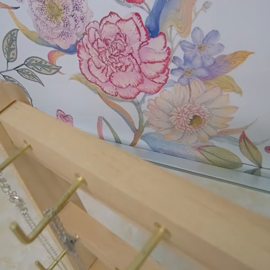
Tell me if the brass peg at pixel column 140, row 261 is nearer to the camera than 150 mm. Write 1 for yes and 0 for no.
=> 1
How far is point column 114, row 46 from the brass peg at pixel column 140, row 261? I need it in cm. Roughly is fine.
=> 36 cm.
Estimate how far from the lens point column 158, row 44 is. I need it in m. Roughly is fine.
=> 0.37 m.
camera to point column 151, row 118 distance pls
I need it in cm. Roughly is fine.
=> 46 cm.
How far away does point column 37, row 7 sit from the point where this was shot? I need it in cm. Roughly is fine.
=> 42 cm.
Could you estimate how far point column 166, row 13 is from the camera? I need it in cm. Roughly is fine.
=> 34 cm.
